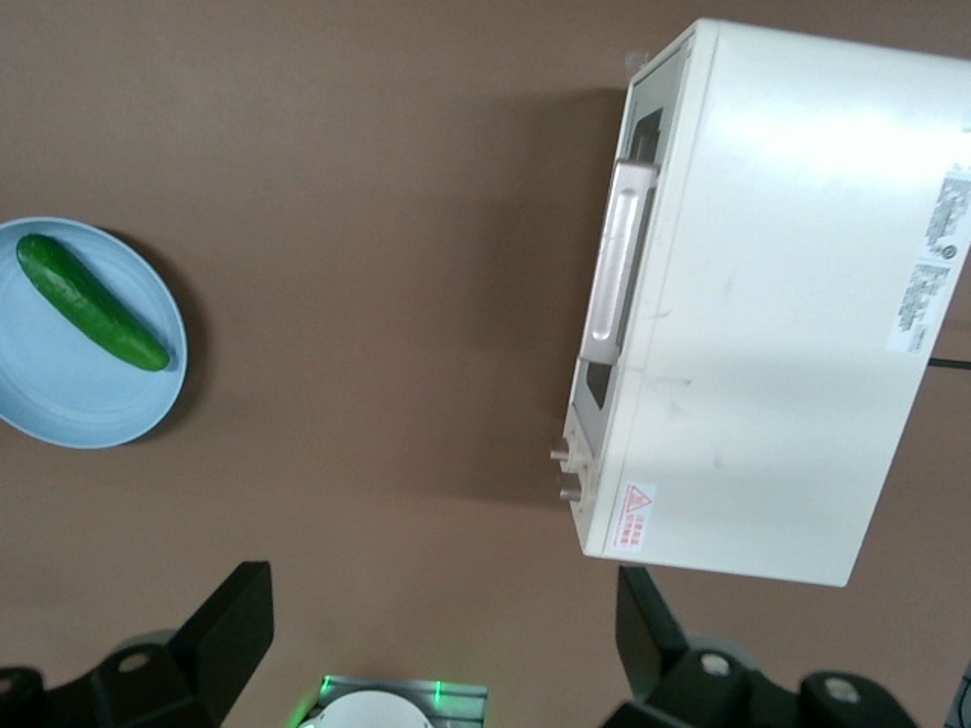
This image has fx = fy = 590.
Distance from the claw tips to the silver bar handle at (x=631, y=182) is estimated at 289 mm.
